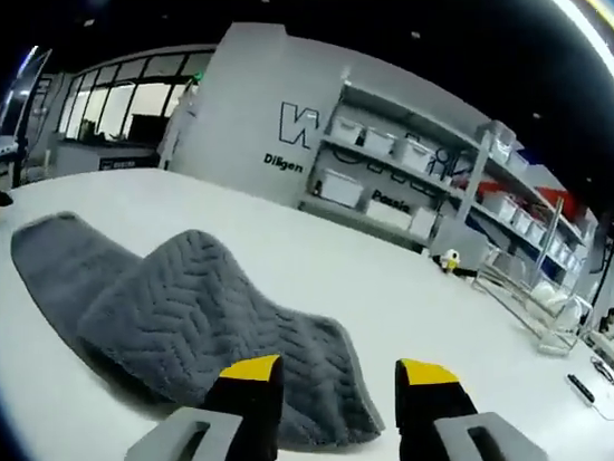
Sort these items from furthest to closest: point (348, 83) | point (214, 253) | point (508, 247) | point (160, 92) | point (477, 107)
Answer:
point (160, 92) → point (508, 247) → point (477, 107) → point (348, 83) → point (214, 253)

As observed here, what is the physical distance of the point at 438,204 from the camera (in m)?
2.496

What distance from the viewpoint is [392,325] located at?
1.053ft

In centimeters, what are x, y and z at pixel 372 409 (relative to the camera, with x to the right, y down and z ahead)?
(4.8, 14.1, 14.2)

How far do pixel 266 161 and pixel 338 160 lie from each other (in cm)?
81.1

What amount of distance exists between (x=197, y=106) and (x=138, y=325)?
297.0cm

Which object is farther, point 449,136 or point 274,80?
point 274,80

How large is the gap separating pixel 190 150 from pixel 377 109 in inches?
84.81

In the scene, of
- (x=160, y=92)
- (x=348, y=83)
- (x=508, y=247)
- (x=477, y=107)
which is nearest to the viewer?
(x=348, y=83)

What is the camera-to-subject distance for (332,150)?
249.3 cm

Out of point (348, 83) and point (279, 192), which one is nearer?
point (348, 83)

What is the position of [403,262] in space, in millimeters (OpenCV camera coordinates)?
(312, 102, 715)

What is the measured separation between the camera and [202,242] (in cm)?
22.7

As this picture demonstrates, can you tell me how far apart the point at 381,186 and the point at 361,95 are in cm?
106.1

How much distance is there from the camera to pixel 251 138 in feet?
8.261

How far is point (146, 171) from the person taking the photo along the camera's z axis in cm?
86.5

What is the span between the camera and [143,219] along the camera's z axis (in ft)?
1.308

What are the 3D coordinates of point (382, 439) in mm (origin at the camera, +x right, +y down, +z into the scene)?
(57, 170, 129)

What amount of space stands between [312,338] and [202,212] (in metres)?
0.461

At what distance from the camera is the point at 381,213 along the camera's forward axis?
7.157ft

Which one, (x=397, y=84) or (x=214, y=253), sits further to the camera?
(x=397, y=84)

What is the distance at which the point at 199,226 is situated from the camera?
0.470 m

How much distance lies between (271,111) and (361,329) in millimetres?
2670
